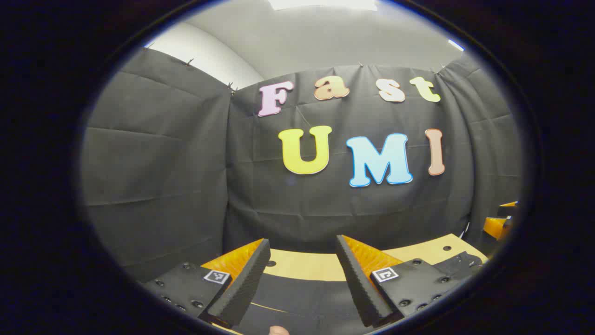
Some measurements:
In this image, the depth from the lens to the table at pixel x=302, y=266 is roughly 52.9 cm.
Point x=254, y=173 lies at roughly 80.6 cm from the camera.
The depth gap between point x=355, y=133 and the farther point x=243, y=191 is 17.1 cm.
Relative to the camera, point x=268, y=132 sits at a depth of 79.7 cm.
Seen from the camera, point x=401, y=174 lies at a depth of 57.3 cm.
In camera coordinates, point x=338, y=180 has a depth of 66.8 cm.
